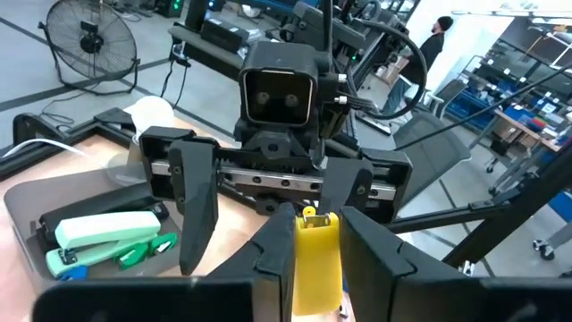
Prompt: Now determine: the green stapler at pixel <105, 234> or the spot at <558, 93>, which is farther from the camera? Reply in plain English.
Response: Ranking the green stapler at pixel <105, 234> and the spot at <558, 93> by depth, the farther comes out as the spot at <558, 93>.

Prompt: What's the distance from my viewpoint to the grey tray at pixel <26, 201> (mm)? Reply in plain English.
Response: The grey tray at pixel <26, 201> is at a depth of 311 mm.

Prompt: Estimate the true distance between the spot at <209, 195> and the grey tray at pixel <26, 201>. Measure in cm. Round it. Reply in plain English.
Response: The spot at <209, 195> and the grey tray at pixel <26, 201> sit about 28 cm from each other.

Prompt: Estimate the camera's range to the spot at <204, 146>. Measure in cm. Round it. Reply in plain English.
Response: The depth of the spot at <204, 146> is 18 cm.

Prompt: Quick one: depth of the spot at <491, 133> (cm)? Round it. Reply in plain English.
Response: Relative to the camera, the spot at <491, 133> sits at a depth of 487 cm.

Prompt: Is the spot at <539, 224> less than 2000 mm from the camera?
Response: no

